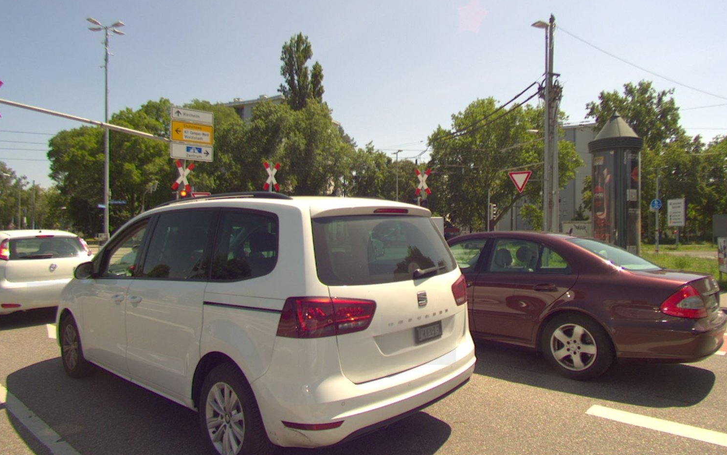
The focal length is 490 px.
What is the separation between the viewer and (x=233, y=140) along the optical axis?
53343 millimetres

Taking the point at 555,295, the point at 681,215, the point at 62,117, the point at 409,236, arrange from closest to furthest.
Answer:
the point at 409,236 < the point at 555,295 < the point at 62,117 < the point at 681,215

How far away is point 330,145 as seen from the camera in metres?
54.1

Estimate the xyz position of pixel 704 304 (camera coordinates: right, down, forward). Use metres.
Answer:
(2.88, 0.63, 4.08)

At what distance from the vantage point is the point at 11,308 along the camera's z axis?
7.37 meters

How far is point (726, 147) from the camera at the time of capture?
256ft

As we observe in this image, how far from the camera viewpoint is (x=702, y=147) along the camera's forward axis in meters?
73.9

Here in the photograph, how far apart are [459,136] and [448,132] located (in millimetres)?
4641

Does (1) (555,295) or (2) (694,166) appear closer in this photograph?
(1) (555,295)

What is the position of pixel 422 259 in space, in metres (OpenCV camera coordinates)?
(0.37, 0.20, 3.10)

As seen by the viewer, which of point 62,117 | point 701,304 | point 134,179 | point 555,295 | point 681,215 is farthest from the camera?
point 134,179

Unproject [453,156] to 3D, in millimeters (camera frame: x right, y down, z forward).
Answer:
(11468, -8800, 61525)

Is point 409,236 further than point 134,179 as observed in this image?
No

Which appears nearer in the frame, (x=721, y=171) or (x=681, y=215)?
(x=681, y=215)

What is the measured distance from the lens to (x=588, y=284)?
15.3ft

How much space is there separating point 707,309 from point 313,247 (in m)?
3.71

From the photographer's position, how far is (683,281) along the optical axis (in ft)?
13.6

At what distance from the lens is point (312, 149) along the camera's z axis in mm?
53940

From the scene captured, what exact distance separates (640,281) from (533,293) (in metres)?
0.97

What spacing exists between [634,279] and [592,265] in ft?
1.35

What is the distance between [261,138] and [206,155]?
1346 inches

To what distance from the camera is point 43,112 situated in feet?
56.0

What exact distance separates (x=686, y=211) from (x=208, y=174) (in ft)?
155
